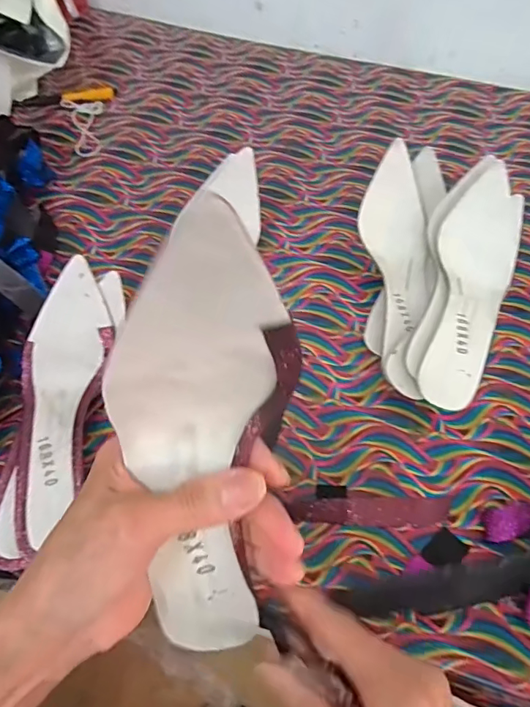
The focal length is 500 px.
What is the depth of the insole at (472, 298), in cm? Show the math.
Edges: (494, 158), (444, 410)
Actual size ≈ 24.6 cm
Size in pixels = √((494 - 444)² + (410 - 158)²) = 257 px
Depth = focal length · actual size / size in pixels = 500 · 24.6 / 257 = 47.9 cm
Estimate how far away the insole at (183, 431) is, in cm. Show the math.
Edges: (215, 193), (171, 643)
Actual size ≈ 20.1 cm
Size in pixels = √((215 - 171)² + (643 - 193)²) = 452 px
Depth = focal length · actual size / size in pixels = 500 · 20.1 / 452 = 22.2 cm
